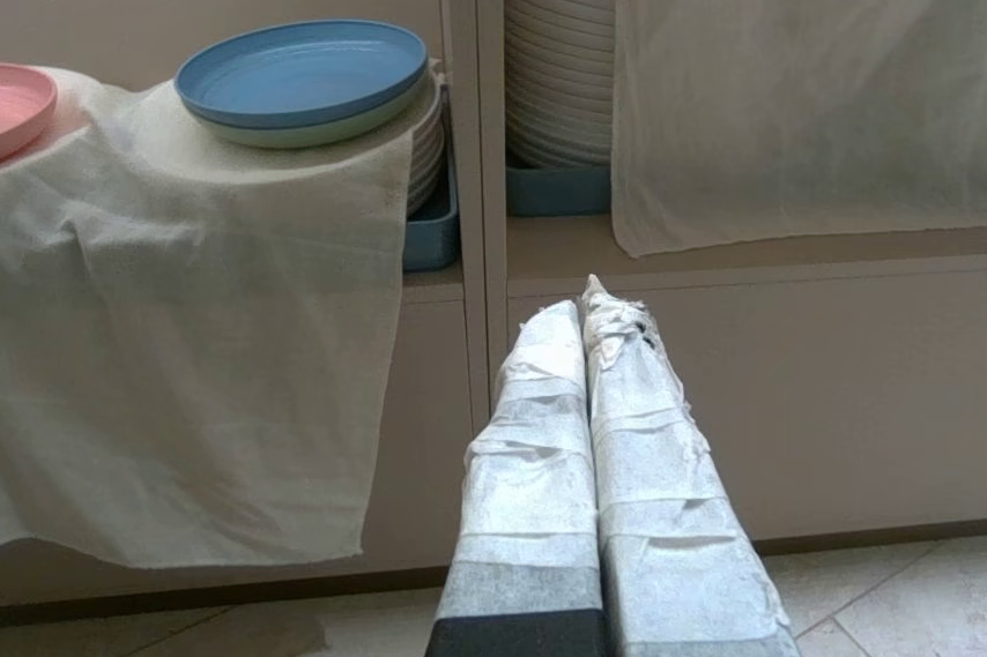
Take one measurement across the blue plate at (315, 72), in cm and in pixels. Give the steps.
Real span ≈ 18.8 cm
Endpoints: (178, 92), (425, 57)
Apparent span = √((425 - 178)² + (92 - 57)²) = 249 px
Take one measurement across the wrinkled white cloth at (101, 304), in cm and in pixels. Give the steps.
Real span ≈ 37.8 cm
Endpoints: (101, 84), (101, 558)
Apparent span = 558 - 84 = 474 px
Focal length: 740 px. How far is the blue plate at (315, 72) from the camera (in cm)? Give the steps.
Distance from the camera = focal length × real span / apparent span = 740 × 18.8 / 249 = 55.9 cm
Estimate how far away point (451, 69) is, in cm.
44.3
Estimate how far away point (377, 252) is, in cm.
51.9
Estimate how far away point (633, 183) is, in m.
0.574
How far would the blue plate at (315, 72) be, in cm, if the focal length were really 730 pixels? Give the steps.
Distance from the camera = focal length × real span / apparent span = 730 × 18.8 / 249 = 55.1 cm
